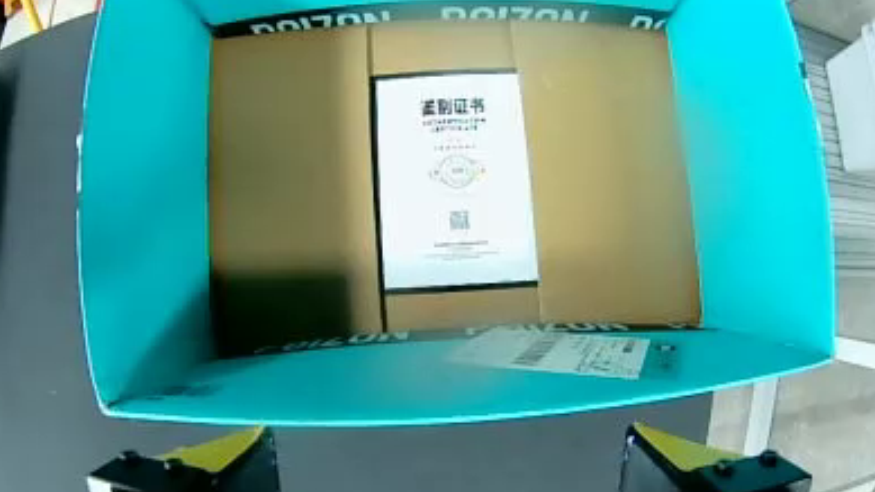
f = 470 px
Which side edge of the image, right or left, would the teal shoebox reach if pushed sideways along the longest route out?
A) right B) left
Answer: A) right
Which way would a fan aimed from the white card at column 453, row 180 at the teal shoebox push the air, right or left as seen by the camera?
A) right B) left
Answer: B) left
